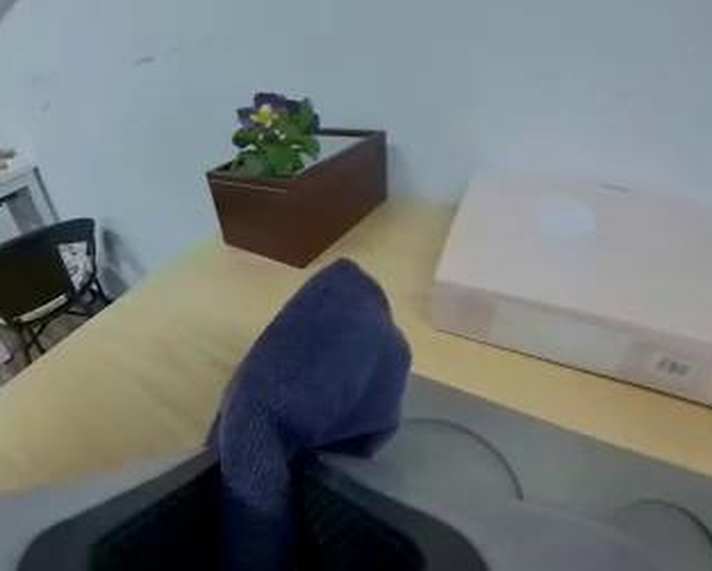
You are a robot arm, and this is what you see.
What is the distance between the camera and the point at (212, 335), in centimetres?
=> around 27.8 cm
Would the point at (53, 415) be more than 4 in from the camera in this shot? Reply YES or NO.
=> YES
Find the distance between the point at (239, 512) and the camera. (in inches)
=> around 3.3 in
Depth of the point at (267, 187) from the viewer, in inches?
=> around 12.4 in
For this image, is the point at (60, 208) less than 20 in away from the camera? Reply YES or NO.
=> NO
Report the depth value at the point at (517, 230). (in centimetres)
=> around 27.5 cm
